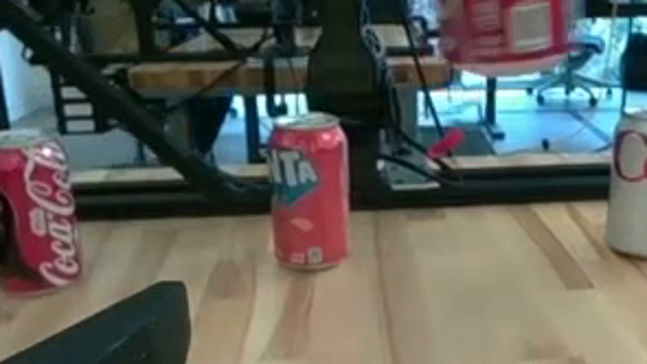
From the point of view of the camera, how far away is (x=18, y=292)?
1.927 feet

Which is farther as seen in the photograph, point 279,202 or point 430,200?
point 430,200

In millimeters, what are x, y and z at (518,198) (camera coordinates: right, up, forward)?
(206, -17, 736)

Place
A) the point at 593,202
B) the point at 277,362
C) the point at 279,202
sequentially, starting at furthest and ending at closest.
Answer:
the point at 593,202
the point at 279,202
the point at 277,362

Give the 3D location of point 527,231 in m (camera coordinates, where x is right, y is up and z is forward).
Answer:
(0.193, -0.047, 0.659)

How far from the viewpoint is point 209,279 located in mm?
599

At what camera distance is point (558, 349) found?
459 mm

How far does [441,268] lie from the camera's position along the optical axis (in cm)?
59.4

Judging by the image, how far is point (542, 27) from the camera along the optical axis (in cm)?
30.6

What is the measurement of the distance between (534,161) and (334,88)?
0.27 meters

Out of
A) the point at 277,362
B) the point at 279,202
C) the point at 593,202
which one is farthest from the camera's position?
the point at 593,202

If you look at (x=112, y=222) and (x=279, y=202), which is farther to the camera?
(x=112, y=222)

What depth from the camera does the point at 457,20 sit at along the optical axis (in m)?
0.32

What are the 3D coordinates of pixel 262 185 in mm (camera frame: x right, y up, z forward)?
(-61, -4, 755)

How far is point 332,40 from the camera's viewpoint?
0.68m

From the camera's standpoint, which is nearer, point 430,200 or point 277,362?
point 277,362

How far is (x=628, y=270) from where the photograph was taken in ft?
1.86

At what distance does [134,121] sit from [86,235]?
4.78 inches

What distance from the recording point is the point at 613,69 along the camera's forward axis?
3569mm

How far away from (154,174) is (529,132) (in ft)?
8.83

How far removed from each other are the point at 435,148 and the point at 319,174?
242mm

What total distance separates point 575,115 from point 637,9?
59.2 cm
